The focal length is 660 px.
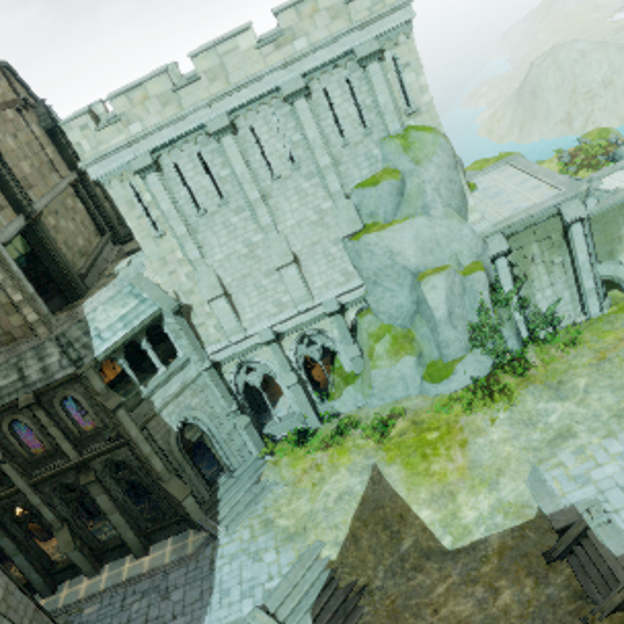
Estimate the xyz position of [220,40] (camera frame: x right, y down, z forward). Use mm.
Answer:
(-3322, -9681, 26549)

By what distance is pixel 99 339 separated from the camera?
27.4 m

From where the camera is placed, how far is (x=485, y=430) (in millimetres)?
26144

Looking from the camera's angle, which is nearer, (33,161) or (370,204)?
(370,204)

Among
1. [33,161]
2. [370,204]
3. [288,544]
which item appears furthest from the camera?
[33,161]

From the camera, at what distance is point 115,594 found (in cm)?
2799

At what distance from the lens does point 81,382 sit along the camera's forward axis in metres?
26.9

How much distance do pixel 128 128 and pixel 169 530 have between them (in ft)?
56.6

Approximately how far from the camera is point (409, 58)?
90.6 feet

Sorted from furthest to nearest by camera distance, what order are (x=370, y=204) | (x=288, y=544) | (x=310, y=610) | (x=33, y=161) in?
(x=33, y=161), (x=370, y=204), (x=288, y=544), (x=310, y=610)

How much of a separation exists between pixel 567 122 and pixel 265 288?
210 ft

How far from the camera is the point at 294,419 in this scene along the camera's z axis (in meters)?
32.3

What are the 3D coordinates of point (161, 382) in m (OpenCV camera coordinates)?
(-6.65, 3.29, 29.10)

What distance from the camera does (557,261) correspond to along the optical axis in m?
30.2

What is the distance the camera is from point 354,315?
30711 millimetres

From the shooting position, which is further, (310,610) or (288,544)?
(288,544)

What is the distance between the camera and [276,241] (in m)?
29.2

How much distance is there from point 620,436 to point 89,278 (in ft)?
80.3

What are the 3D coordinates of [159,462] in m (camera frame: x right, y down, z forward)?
(-6.70, 6.73, 28.26)

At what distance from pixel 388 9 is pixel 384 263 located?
9.16m

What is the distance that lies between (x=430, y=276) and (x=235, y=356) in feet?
31.5

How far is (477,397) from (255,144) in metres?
13.9

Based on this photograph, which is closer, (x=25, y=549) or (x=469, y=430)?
(x=469, y=430)
